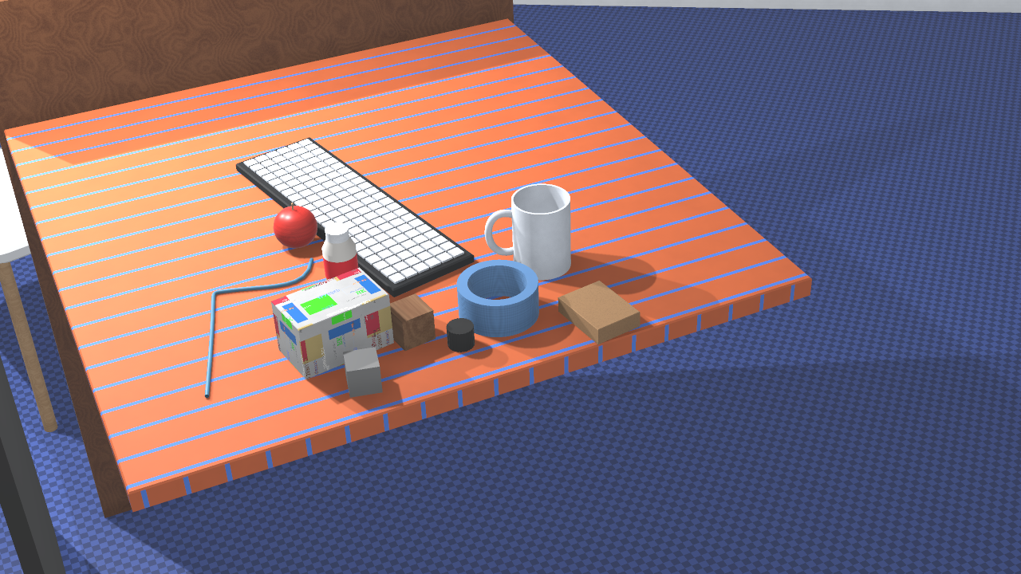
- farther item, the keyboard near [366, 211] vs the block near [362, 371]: The keyboard
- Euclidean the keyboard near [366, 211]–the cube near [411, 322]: 0.31 m
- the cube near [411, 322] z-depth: 1.68 m
